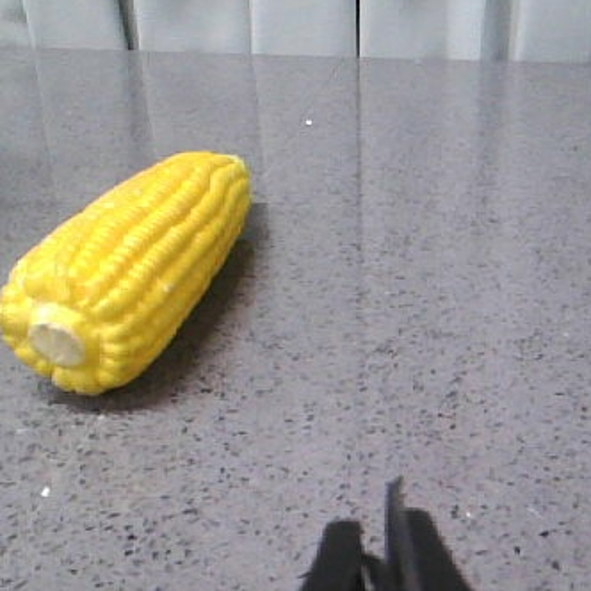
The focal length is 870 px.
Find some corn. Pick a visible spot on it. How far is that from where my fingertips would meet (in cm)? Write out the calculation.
Where the fingertips would meet: at (387, 585), depth ≈ 11.7 cm
Corn: at (98, 298), depth ≈ 25.9 cm
Ahead = object depth − fingertip depth = 25.9 − 11.7 = 14.2 cm
Right of the fingertips ≈ -8.1 cm
Down from the fingertips ≈ -4.6 cm
Straight-line distance = √(ahead² + right² + down²) = √(14.2² + (-8.1)² + (-4.6)²) = 17.0 cm
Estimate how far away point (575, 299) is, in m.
0.342
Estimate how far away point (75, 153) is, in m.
0.506
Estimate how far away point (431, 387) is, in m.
0.288
